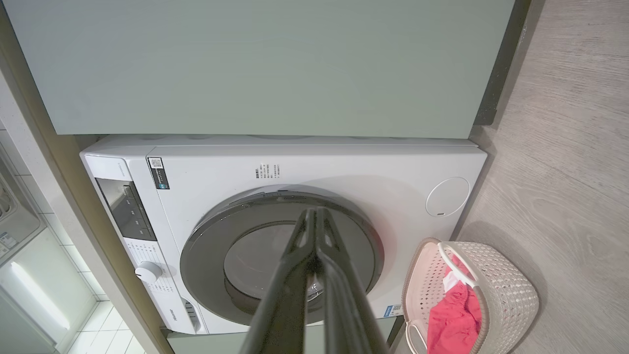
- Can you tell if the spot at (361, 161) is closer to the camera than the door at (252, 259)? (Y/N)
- Y.
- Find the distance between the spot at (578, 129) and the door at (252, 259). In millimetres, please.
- Roughly 708 mm.
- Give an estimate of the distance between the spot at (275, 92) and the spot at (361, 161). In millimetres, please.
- Roughly 215 mm.
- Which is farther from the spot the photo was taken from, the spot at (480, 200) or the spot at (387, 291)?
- The spot at (387, 291).
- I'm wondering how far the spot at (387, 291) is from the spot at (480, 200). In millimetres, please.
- Roughly 379 mm.
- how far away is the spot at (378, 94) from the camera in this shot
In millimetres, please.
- Roughly 446 mm.
